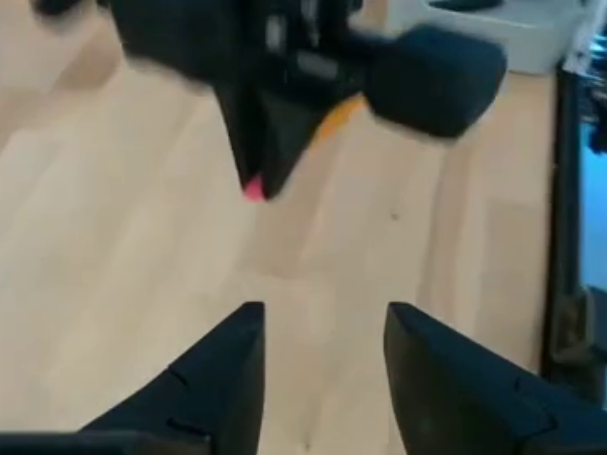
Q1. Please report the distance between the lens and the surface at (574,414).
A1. 6.6 cm

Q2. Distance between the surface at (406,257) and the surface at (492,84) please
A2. 24.0 cm

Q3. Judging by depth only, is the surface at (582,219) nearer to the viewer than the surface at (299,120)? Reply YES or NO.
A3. NO

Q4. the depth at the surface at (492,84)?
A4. 21.4 cm

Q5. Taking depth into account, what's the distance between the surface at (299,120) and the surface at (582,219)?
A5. 33.9 cm

